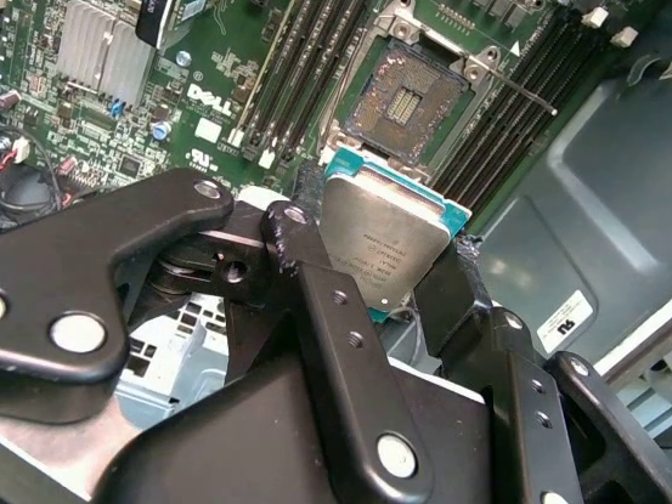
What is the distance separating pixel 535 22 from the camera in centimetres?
25.1

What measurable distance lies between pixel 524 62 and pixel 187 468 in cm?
27.2

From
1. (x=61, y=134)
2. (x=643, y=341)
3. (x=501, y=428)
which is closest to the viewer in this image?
(x=501, y=428)

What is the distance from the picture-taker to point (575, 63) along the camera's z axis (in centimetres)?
26.2

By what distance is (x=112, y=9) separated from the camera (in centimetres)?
25.3

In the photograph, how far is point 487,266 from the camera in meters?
0.303

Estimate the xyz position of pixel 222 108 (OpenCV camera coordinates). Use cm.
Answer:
(-6.6, -8.4, 28.1)

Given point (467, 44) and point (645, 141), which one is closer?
point (645, 141)

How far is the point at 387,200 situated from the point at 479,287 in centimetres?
3.8

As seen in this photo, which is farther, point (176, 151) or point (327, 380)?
point (176, 151)

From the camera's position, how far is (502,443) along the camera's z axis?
0.082 metres

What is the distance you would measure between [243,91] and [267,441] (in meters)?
0.244

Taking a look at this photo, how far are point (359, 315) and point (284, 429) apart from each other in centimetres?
2.5

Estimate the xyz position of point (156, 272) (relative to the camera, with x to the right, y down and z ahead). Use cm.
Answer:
(-3.7, 0.4, 10.0)

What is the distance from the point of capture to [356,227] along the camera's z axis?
6.06 inches

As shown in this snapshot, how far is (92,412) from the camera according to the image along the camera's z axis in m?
0.062

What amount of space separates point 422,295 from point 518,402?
2.62 inches

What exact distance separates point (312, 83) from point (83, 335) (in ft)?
0.772

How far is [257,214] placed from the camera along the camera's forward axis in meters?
0.118

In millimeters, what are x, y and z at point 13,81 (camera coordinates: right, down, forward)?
(-183, -97, 275)

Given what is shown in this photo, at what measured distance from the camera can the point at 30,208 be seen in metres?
0.305

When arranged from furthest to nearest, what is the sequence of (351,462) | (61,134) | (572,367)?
1. (61,134)
2. (572,367)
3. (351,462)

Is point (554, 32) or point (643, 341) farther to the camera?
point (554, 32)
